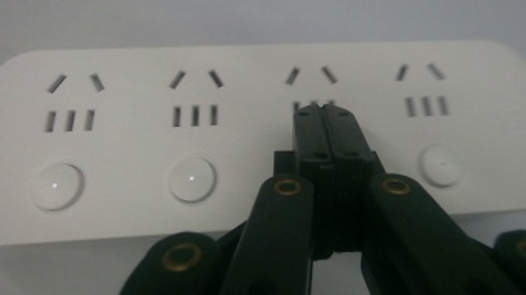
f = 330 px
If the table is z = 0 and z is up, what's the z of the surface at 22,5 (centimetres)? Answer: 0cm
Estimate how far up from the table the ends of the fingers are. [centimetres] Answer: 4cm
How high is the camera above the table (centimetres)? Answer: 14cm
